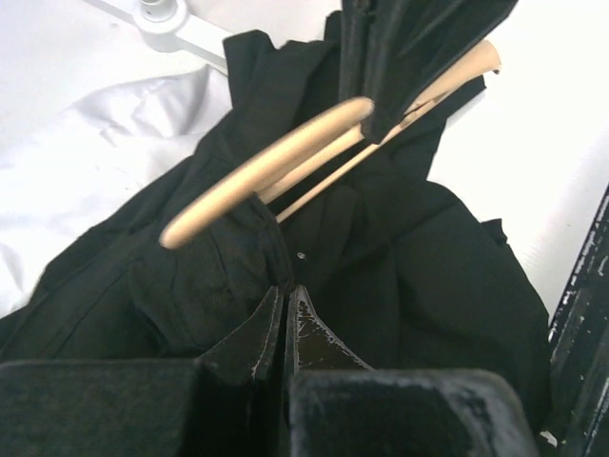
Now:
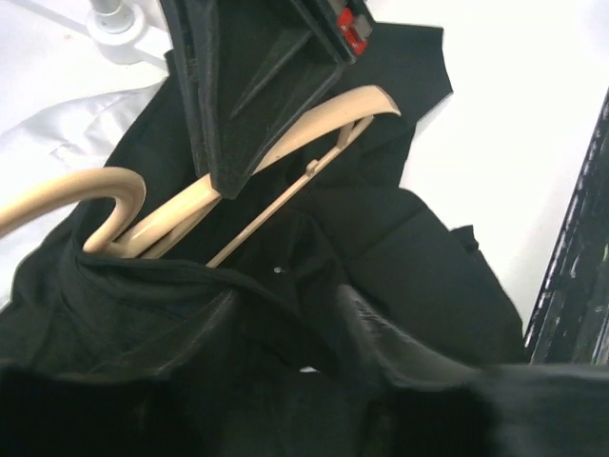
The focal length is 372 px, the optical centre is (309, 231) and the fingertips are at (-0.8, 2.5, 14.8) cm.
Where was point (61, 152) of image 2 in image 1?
[110, 133]
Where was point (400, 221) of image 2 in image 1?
[434, 212]
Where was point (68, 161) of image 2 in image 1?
[117, 141]
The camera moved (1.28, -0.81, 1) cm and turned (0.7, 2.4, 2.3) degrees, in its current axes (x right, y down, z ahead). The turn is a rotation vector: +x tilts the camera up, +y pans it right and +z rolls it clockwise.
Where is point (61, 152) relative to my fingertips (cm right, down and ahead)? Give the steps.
In image 1: (110, 133)
Lens distortion: small, but the shift is too small to rely on once the turn is undone
Depth by eye ≈ 26.7 cm
Right of the camera ≈ -18.1 cm
Down from the camera ≈ -5.7 cm
From the fingertips = (right, down, depth) − fingertips = (-18.1, -5.7, 26.7) − (-0.8, 2.5, 14.8) = (-17.3, -8.2, 11.9) cm
Between the fingers? no
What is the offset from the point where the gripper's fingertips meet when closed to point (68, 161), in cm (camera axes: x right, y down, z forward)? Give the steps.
In image 1: (117, 141)
Lens distortion: small
Without the rotation = (117, 141) rotated by (-0.7, -2.4, -2.3) degrees = (94, 152)
Disparity in x = 94 − 68 = 26 px
Pixels from centre = 94 − 309 = -215 px
Depth = (focal length × move right − pixels from centre × move ahead) ÷ disparity = (372 × 1.28 − (-215) × 1) ÷ 26 = (476.16 − (-215)) ÷ 26 = 691.16 ÷ 26 = 26.6 cm
Right of the camera ≈ -17.5 cm
Down from the camera ≈ -5.1 cm
From the fingertips = (right, down, depth) − fingertips = (-17.5, -5.1, 26.6) − (-0.8, 2.5, 14.8) = (-16.7, -7.6, 11.8) cm
Between the fingers? no
